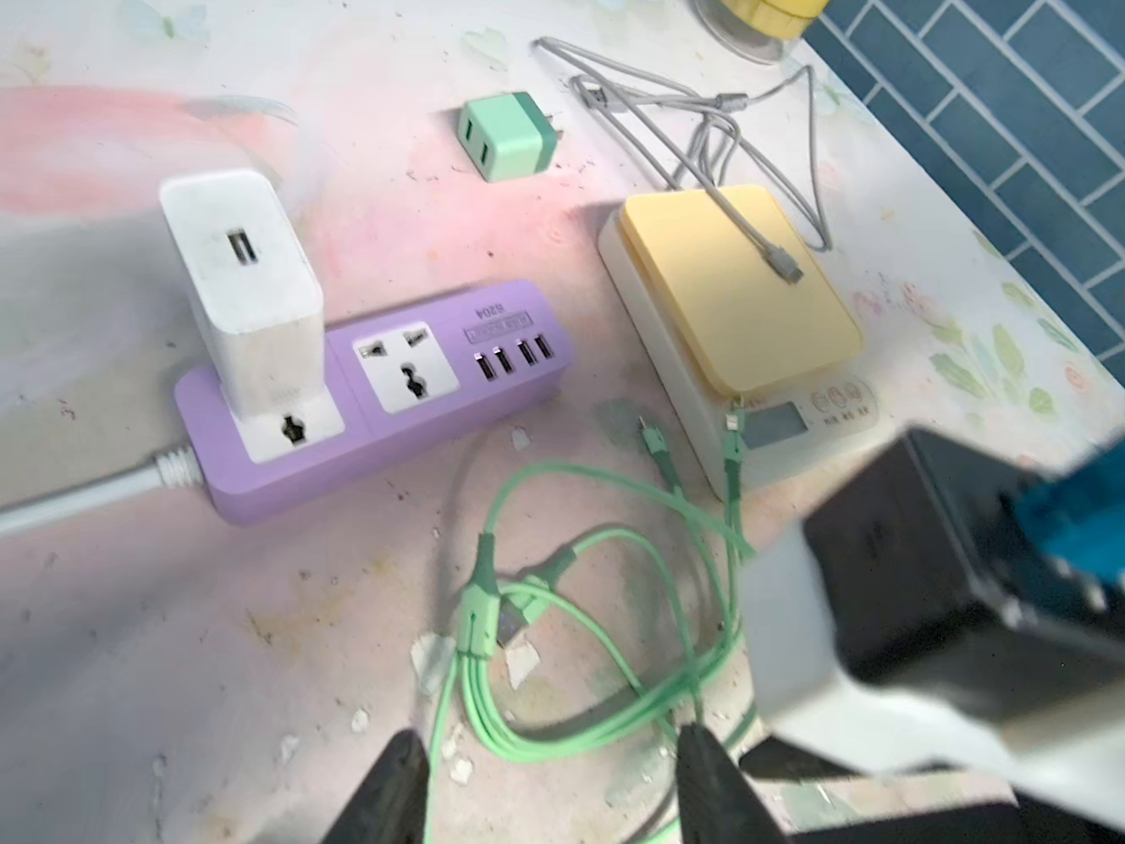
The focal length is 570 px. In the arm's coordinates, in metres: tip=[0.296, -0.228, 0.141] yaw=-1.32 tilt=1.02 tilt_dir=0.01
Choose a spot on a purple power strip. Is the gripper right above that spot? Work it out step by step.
Purple power strip: at (481, 321)
Going straight down, the gripper lands at: (417, 743)
Error right in the image: about 0.006 m
Error up in the image: about 0.156 m
Image right, in the arm's axes = (cos(yaw), sin(yaw)) = (cos(-1.32), sin(-1.32)) = (0.248, -0.969)
Image up, in the arm's axes = (-sin(yaw), cos(yaw)) = (0.969, 0.248)
Move = error right * image right + error up * image up = 0.006 * (0.248, -0.969) + 0.156 * (0.969, 0.248) = (0.153, 0.033) m
Target = tip + move = (0.296, -0.228) + (0.153, 0.033) = (0.449, -0.195) m
Length of the move = sqrt(0.153^2 + 0.033^2) = 0.157 m
Lined up (within 0.02 m)? 0.157 >= 0.02, so no
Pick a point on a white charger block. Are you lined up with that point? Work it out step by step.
White charger block: at (256, 285)
Going straight down, the gripper lands at: (417, 743)
Error right in the image: about -0.073 m
Error up in the image: about 0.110 m
Image right, in the arm's axes = (cos(yaw), sin(yaw)) = (cos(-1.32), sin(-1.32)) = (0.248, -0.969)
Image up, in the arm's axes = (-sin(yaw), cos(yaw)) = (0.969, 0.248)
Move = error right * image right + error up * image up = -0.073 * (0.248, -0.969) + 0.110 * (0.969, 0.248) = (0.088, 0.098) m
Target = tip + move = (0.296, -0.228) + (0.088, 0.098) = (0.384, -0.130) m
Length of the move = sqrt(0.088^2 + 0.098^2) = 0.132 m
Lined up (within 0.02 m)? 0.132 >= 0.02, so no
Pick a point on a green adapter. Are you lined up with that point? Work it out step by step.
Green adapter: at (504, 130)
Going straight down, the gripper lands at: (417, 743)
Error right in the image: about 0.012 m
Error up in the image: about 0.286 m
Image right, in the arm's axes = (cos(yaw), sin(yaw)) = (cos(-1.32), sin(-1.32)) = (0.248, -0.969)
Image up, in the arm's axes = (-sin(yaw), cos(yaw)) = (0.969, 0.248)
Move = error right * image right + error up * image up = 0.012 * (0.248, -0.969) + 0.286 * (0.969, 0.248) = (0.280, 0.059) m
Target = tip + move = (0.296, -0.228) + (0.280, 0.059) = (0.576, -0.169) m
Length of the move = sqrt(0.280^2 + 0.059^2) = 0.286 m
Lined up (within 0.02 m)? 0.286 >= 0.02, so no
